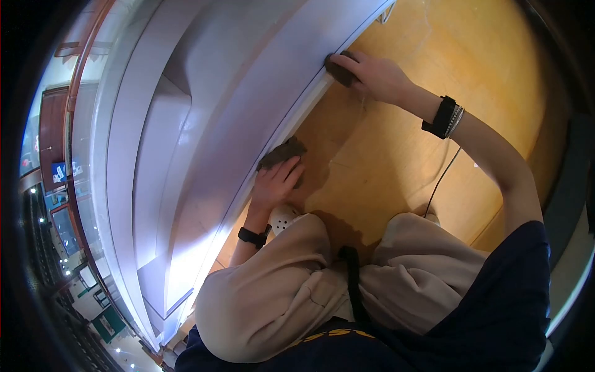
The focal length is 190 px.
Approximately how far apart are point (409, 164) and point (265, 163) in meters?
0.37

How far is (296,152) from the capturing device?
1.218 ft

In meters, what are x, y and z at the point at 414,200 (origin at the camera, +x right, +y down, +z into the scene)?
(0.293, 0.025, 0.485)

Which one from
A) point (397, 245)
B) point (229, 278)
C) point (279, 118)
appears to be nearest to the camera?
point (229, 278)

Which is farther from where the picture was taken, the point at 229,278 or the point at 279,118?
the point at 279,118

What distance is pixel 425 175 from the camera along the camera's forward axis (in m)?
0.46

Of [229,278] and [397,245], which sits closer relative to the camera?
[229,278]

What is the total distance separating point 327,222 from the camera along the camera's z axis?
0.56m

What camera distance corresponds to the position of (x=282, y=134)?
0.34 m

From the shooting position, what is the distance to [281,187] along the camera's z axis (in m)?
0.35

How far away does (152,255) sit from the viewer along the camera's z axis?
0.25 meters

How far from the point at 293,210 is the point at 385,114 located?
1.201 ft

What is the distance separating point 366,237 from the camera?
21.24 inches

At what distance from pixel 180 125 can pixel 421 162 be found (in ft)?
1.73

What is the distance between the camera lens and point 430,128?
0.26 m

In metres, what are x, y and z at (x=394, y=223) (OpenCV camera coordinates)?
(0.218, 0.082, 0.461)

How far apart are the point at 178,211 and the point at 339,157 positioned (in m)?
0.41

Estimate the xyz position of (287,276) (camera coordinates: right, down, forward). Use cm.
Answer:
(-3.2, 12.0, 25.2)

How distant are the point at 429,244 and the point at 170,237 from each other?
408mm

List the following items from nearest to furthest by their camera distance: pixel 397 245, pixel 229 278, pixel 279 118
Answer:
pixel 229 278
pixel 279 118
pixel 397 245

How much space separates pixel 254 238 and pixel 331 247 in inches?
11.03

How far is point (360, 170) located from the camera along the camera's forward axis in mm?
500
